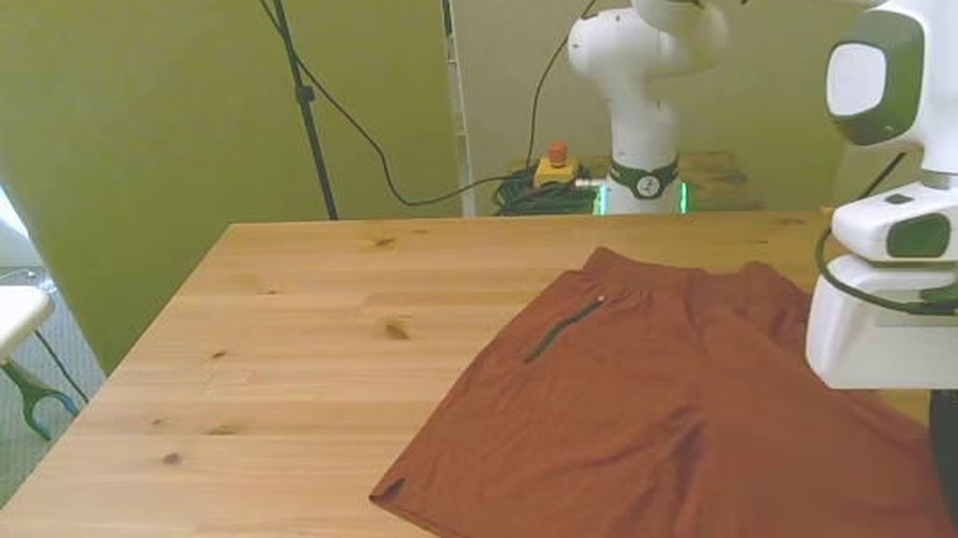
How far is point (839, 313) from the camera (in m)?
0.394
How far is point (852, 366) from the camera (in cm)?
40.4
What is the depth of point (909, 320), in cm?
39.5
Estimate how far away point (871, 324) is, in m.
0.398
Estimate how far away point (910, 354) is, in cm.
39.9
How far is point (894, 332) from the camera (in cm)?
39.7
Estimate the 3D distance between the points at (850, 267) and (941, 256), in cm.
4.4
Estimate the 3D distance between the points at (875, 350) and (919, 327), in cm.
2.7
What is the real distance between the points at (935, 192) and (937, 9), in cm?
10.0
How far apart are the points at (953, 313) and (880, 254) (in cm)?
6.2
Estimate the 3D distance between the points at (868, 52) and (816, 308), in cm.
15.6
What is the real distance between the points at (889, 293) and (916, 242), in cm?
3.7
